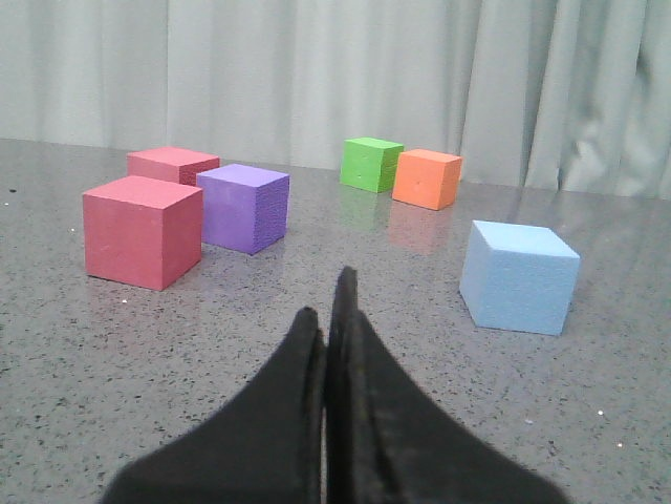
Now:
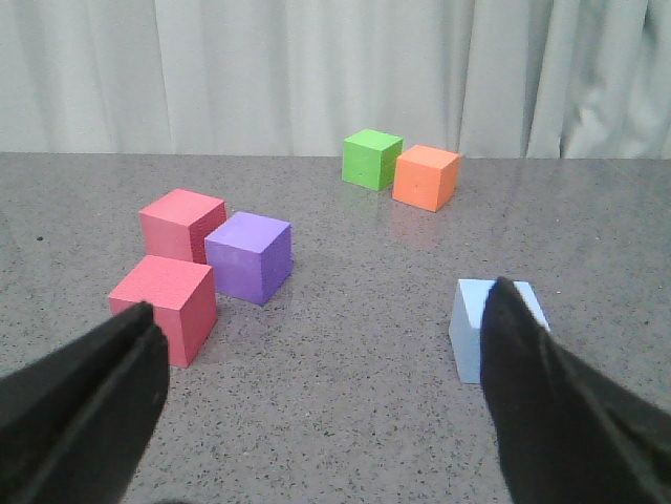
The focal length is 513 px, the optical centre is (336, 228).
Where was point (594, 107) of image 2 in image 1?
[592, 140]
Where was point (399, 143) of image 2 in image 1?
[401, 147]
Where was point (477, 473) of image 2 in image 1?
[504, 398]
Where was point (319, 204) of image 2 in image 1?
[316, 195]
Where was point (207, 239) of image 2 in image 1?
[198, 175]
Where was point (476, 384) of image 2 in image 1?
[494, 328]
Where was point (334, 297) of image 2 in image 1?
[332, 256]
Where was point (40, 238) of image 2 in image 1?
[13, 190]
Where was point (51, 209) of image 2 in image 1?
[30, 175]
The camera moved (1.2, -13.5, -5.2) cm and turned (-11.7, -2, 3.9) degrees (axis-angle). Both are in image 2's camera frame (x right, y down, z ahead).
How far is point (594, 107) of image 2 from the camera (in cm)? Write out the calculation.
Same point in image 1: (592, 140)
Lens distortion: small
Corrected for the turn = (592, 140) rotated by (11.7, 2, -3.9) degrees = (621, 4)
Shift in y = 4 - 107 = -103 px
Pixels from centre = 4 - 228 = -224 px
Depth = (focal length × move down - pixels from centre × move ahead) / shift = (513 × (-13.5) - (-224) × (-5.2)) / (-103) = (-6925.5 - 1164.8) / (-103) = -8090.3 / (-103) = 78.5 cm
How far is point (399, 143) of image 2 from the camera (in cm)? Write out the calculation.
Same point in image 1: (401, 147)
Lens distortion: small
Corrected for the turn = (401, 147) rotated by (11.7, 2, -3.9) degrees = (414, 29)
Shift in y = 29 - 143 = -114 px
Pixels from centre = 29 - 228 = -199 px
Depth = (focal length × move down - pixels from centre × move ahead) / shift = (513 × (-13.5) - (-199) × (-5.2)) / (-114) = (-6925.5 - 1034.8) / (-114) = -7960.3 / (-114) = 69.8 cm
